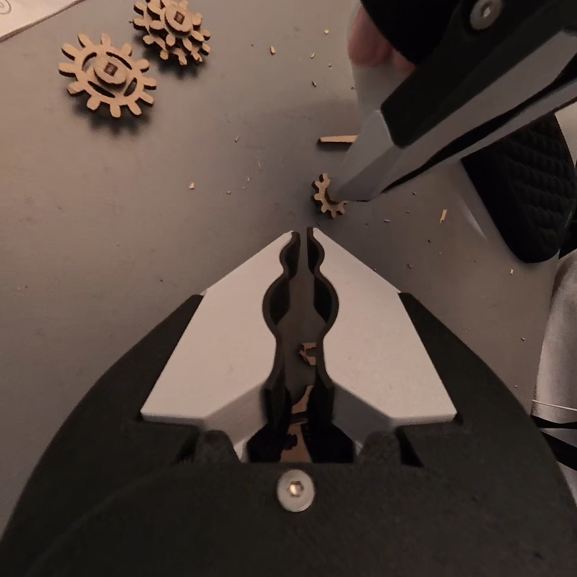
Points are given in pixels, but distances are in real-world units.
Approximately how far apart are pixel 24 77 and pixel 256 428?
0.441 feet

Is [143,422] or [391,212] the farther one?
[391,212]

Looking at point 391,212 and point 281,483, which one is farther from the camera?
point 391,212

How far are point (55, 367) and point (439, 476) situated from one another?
0.118 m

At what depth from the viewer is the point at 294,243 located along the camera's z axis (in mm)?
121

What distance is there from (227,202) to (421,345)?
0.102 meters

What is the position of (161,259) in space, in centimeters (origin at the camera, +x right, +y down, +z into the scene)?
(-4.9, -1.2, 13.1)

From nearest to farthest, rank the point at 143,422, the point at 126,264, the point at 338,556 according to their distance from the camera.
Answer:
the point at 338,556 → the point at 143,422 → the point at 126,264

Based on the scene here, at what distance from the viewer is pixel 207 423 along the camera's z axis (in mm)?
67

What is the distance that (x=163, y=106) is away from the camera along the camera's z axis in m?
0.130

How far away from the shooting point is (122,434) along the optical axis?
6.6 cm

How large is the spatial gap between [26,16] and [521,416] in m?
0.183

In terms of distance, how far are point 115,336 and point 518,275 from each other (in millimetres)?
292

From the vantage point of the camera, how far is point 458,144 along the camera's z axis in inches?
4.37

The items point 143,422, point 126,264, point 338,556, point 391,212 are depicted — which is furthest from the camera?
point 391,212

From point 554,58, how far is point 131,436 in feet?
0.385

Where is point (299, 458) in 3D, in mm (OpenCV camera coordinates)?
(6, 74, 153)

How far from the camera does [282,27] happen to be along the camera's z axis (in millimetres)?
156

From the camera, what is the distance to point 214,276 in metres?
0.141

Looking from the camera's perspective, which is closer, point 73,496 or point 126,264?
point 73,496

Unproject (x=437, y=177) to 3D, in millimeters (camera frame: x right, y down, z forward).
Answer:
(103, -77, 214)

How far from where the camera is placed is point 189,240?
0.136 m

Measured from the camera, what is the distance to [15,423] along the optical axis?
11.1 centimetres
